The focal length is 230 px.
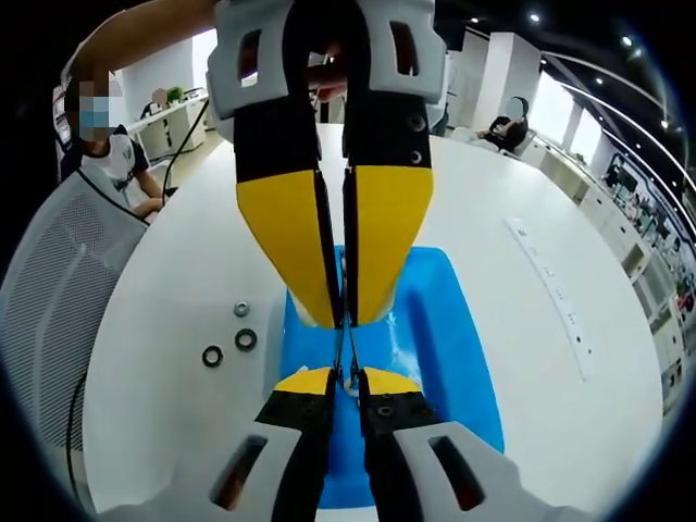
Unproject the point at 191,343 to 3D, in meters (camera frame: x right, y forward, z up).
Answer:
(-0.136, 0.155, -0.066)

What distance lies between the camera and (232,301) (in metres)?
0.19

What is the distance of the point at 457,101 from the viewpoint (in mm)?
3000

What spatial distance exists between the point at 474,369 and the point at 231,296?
0.20 metres

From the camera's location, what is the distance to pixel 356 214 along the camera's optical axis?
5.7 centimetres

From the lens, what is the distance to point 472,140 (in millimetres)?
1587

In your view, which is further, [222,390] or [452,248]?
[452,248]

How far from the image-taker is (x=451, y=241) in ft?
0.88

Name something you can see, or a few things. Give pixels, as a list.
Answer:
- tweezers (346,319)

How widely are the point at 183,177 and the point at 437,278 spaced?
2.60m

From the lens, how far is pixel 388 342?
175 millimetres

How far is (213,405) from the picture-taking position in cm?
12.5

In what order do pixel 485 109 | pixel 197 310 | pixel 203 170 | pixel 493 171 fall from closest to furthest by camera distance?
pixel 197 310
pixel 203 170
pixel 493 171
pixel 485 109

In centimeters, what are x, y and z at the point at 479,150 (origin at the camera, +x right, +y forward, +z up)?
(42.6, 61.0, 38.3)

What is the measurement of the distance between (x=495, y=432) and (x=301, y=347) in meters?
0.14

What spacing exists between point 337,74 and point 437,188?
33.1cm

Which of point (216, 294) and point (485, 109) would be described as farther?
point (485, 109)

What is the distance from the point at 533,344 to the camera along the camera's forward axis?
0.582ft
